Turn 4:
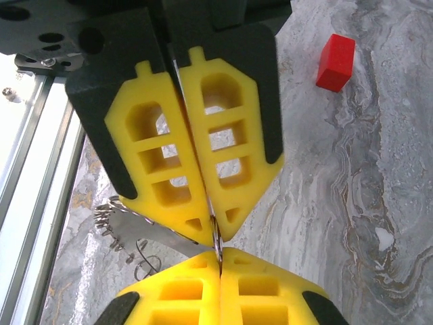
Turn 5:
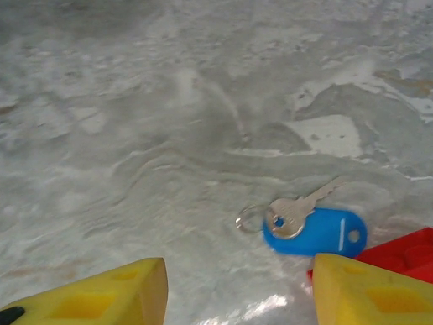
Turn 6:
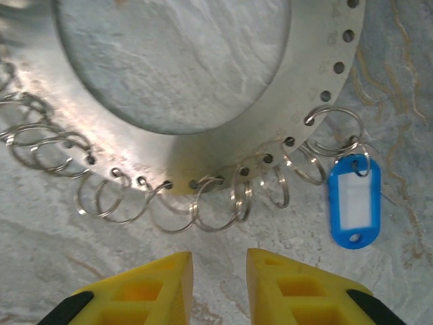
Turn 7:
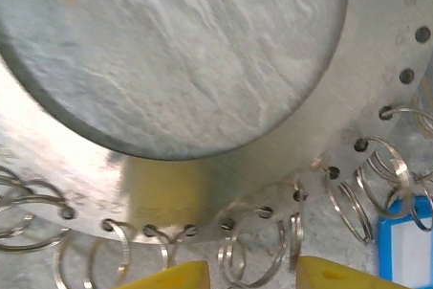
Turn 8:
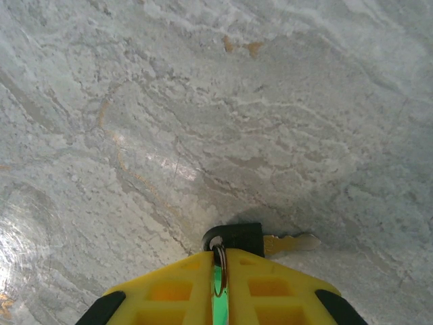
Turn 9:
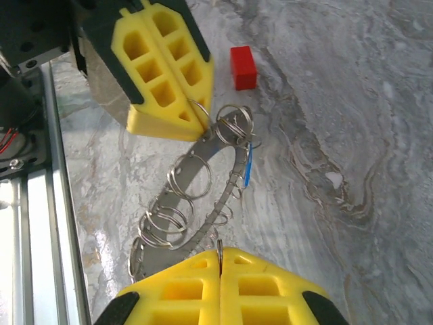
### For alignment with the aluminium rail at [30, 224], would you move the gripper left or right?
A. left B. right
A. left

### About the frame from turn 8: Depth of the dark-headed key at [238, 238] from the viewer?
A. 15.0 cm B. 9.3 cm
B. 9.3 cm

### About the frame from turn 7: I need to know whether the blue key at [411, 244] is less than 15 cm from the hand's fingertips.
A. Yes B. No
A. Yes

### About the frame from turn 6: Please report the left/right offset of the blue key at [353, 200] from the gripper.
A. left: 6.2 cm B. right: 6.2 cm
B. right: 6.2 cm

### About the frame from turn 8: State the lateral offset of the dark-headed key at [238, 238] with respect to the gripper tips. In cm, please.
Right: 0.6 cm.

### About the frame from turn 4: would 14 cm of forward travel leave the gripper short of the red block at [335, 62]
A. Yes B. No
A. Yes

